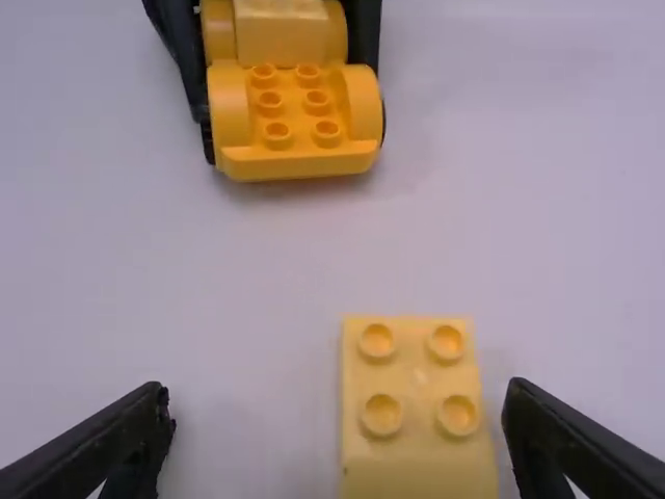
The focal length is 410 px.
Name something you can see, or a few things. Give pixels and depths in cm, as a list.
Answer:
- pale yellow block (421, 406): 9.0 cm

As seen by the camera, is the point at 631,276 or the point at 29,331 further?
the point at 631,276

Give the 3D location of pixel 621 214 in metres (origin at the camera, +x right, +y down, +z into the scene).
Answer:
(0.109, -0.015, 0.153)

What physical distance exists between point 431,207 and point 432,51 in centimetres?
10.6

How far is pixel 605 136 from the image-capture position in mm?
178

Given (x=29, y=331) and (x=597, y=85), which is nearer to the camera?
(x=29, y=331)

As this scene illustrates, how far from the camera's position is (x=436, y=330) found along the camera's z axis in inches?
3.93

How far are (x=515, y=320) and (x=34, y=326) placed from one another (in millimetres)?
142

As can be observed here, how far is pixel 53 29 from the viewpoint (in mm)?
200

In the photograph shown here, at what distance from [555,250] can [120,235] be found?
0.488ft

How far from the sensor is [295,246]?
0.447 ft

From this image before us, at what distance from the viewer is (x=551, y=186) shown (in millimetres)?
159

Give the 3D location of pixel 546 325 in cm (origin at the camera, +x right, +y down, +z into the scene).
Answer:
(6.6, 2.2, 12.5)

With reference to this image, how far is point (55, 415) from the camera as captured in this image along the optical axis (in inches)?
4.05

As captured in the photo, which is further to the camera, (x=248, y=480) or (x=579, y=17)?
(x=579, y=17)

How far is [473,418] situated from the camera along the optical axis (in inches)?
3.48

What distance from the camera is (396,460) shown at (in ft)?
0.276

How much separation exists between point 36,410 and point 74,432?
0.048m
